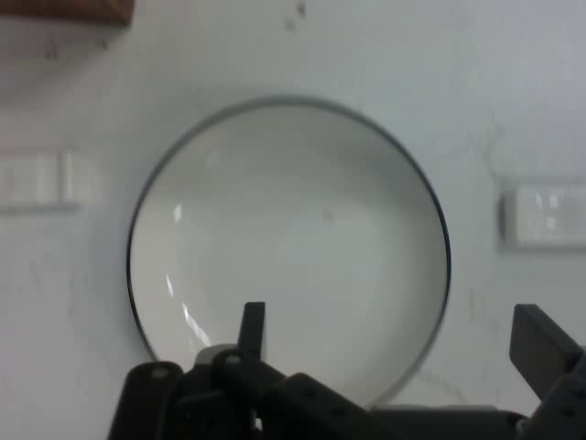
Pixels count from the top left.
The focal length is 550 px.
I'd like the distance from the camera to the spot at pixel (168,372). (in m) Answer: around 0.121 m
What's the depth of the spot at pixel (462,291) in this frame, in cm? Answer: around 34.8 cm
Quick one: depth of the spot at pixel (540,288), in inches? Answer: around 13.7 in
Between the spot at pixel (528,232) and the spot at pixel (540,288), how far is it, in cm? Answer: around 3.6 cm
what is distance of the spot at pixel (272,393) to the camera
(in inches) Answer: around 4.4 in
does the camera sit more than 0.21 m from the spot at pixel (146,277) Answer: yes
